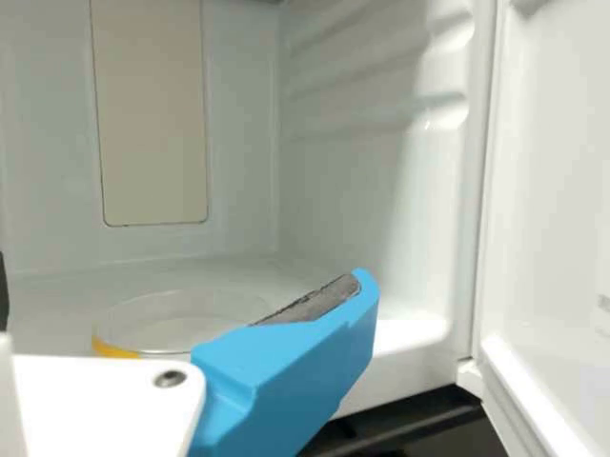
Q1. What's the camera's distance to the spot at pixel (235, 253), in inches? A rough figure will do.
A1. That's 17 inches.

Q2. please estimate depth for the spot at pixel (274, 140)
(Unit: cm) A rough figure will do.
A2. Looks like 44 centimeters.

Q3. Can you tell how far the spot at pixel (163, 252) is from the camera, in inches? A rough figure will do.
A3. Estimated at 16 inches.

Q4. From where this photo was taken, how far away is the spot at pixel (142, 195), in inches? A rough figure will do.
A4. It's 16 inches away.

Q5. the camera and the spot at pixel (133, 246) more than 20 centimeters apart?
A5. Yes

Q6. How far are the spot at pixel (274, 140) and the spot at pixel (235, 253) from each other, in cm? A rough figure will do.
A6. Just about 12 centimeters.

